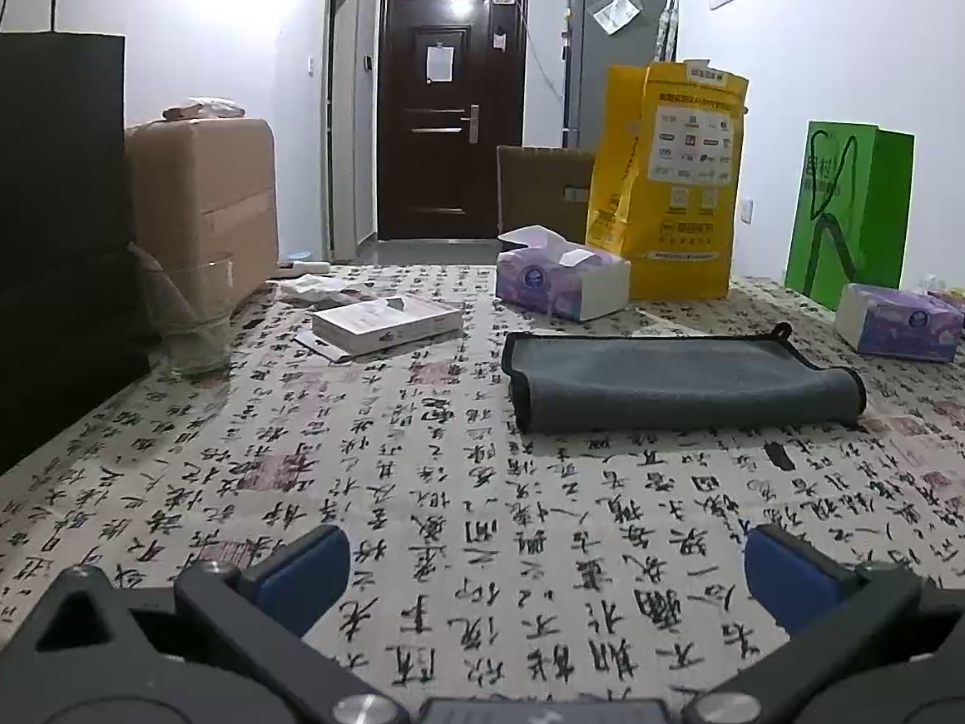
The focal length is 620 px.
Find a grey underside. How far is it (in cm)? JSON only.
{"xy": [586, 384], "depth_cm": 47.2}
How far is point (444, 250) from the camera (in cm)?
449.1
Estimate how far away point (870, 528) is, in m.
0.340
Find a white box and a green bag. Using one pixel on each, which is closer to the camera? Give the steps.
White box: at (397, 320), depth: about 59.6 cm
Green bag: at (850, 226), depth: about 76.2 cm
Compare the depths: 59.6 < 76.2
Answer: white box
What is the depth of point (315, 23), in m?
2.915
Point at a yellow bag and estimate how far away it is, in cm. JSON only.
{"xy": [670, 151], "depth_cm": 69.7}
